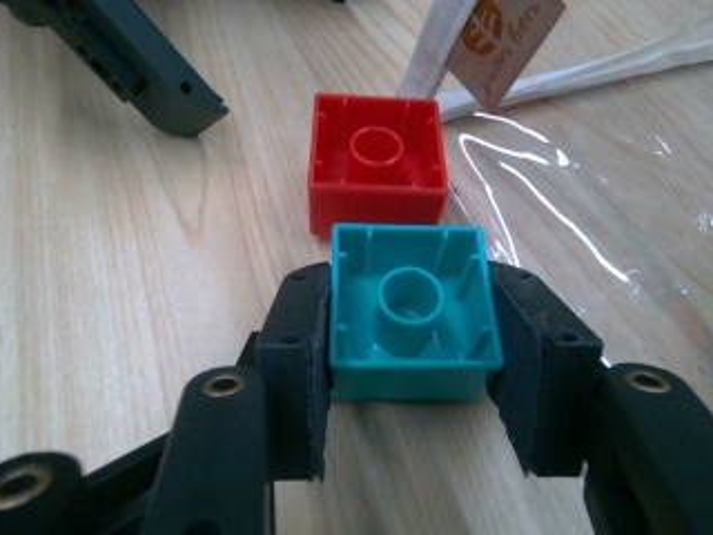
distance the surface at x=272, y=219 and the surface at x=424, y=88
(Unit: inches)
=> about 2.2 inches
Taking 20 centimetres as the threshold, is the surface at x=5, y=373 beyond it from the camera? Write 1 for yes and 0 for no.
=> 0
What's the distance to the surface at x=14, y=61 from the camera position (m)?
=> about 0.158 metres
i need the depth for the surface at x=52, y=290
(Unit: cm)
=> about 11.6 centimetres
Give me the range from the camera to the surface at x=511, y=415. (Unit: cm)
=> about 7.8 centimetres
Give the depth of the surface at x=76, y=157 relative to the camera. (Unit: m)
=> about 0.138 metres
